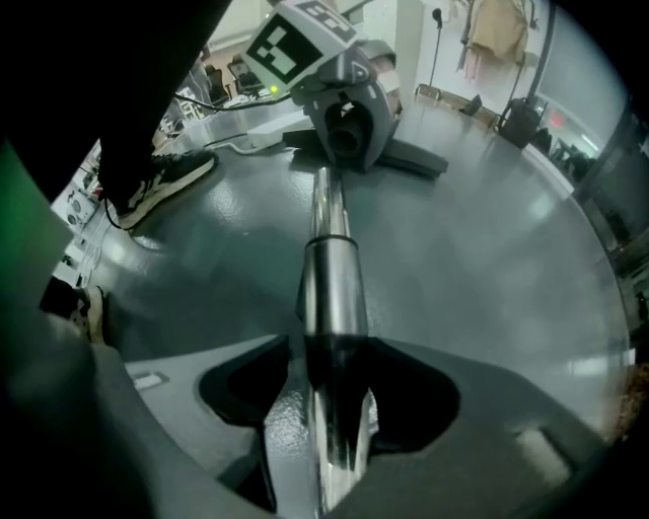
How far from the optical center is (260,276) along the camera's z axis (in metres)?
0.14

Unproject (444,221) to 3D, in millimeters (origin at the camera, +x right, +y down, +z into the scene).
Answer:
(144, -47, 158)

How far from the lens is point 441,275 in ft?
0.42

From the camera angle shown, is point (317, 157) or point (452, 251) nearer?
point (452, 251)

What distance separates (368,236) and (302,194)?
102 millimetres

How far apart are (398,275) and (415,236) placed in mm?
52

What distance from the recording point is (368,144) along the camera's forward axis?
0.16m

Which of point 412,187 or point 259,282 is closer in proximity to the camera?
point 259,282

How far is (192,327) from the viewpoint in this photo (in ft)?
0.39

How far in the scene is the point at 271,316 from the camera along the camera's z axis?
12.5cm

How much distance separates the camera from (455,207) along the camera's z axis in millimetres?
168

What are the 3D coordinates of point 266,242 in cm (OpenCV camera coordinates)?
(-6.5, -1.8, 15.8)

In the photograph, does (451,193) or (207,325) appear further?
(451,193)

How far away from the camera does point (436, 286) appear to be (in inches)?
4.95

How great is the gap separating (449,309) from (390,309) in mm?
58

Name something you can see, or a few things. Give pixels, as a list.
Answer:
- wand [331, 274]
- flat black nozzle [411, 158]

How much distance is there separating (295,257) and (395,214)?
0.12 m

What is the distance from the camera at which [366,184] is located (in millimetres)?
189
